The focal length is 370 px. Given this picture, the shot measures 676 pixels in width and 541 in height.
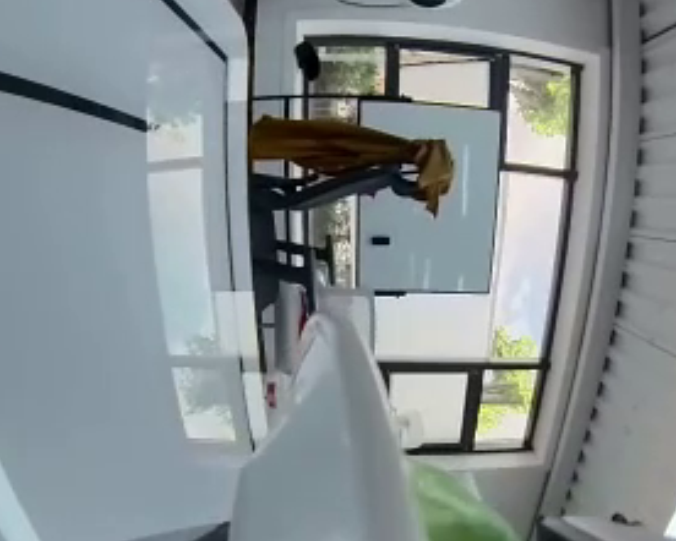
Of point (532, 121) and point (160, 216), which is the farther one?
point (532, 121)

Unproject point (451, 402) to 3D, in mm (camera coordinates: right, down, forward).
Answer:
(1004, 1158, 3016)

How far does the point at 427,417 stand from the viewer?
3.055 m

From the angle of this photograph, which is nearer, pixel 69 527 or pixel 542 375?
pixel 69 527

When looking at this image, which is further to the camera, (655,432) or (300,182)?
(655,432)

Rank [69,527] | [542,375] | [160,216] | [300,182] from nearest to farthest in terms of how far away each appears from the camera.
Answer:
[69,527], [160,216], [300,182], [542,375]

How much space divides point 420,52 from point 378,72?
0.349 m

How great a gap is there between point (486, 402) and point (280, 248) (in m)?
2.389

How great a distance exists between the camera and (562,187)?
2697 millimetres

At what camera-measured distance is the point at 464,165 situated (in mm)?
2156

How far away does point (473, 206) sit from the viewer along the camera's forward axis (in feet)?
7.164

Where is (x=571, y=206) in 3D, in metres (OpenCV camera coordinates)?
(1.866, -0.585, 2.692)

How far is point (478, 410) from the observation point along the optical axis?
9.834 ft

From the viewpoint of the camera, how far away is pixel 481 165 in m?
2.148

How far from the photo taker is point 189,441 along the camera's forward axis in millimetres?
208

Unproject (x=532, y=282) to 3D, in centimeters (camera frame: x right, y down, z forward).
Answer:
(160.6, 5.8, 283.0)

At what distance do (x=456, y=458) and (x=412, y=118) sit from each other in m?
2.814

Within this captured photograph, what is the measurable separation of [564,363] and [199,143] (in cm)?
319.2

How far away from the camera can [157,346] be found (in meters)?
0.187

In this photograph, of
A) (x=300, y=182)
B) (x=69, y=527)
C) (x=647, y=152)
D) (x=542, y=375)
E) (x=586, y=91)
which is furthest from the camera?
(x=542, y=375)

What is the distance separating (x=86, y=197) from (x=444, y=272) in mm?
2244

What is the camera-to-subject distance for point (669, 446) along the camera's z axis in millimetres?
1591

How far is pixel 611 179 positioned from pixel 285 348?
253.0cm
